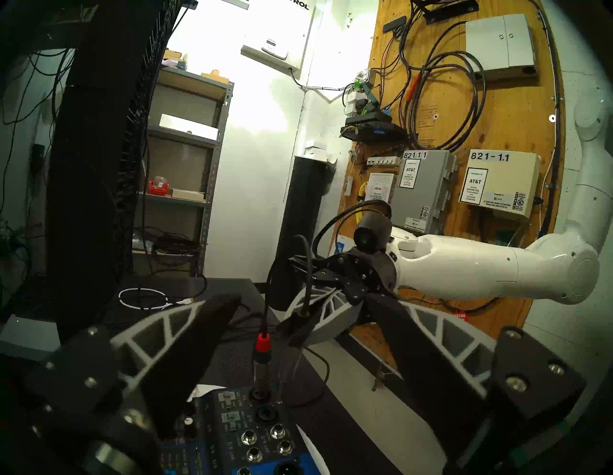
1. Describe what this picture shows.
A wrist camera view shows gripper fingers near a small panel of knobs and a plugged-in cable, with a white robot arm, metal shelves and a wooden board of electrical boxes and cables behind.
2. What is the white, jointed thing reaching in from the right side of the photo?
A robot arm
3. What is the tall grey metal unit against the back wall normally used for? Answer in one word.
Storage
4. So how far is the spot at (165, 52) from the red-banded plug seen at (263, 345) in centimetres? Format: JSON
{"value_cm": 183.7}
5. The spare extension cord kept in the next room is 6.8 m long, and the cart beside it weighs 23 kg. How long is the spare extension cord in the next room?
6.8 m
